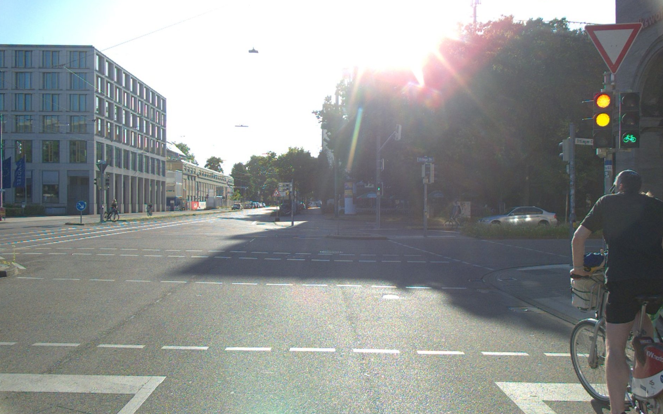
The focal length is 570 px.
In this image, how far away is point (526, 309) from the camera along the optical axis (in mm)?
9142

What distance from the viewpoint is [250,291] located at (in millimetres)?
10343

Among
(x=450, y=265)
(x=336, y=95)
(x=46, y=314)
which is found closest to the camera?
(x=46, y=314)

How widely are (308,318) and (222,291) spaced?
2766 millimetres

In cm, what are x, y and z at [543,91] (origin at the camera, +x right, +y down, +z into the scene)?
(1607, -838, 4292)

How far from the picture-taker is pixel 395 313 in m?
8.45

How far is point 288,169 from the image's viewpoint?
254 ft

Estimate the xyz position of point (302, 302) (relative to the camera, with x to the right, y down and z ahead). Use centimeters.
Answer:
(-47, 150, 930)

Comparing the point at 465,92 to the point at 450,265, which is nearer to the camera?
the point at 450,265

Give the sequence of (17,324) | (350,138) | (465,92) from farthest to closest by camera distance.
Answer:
(350,138) → (465,92) → (17,324)

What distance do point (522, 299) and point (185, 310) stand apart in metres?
5.76

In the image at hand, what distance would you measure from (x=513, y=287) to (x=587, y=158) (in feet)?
115

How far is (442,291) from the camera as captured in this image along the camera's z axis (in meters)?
10.9

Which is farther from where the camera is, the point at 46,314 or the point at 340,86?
the point at 340,86

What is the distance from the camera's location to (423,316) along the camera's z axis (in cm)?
832

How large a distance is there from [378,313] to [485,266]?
750 centimetres

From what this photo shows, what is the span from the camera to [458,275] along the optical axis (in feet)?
44.0

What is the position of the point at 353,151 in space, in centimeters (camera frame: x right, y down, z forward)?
(185, -439, 4739)

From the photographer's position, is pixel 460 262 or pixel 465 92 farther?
pixel 465 92

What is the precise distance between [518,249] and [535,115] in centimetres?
3241

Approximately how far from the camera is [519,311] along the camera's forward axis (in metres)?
8.92

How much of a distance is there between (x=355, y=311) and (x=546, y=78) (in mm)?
38193

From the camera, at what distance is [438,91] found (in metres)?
44.4
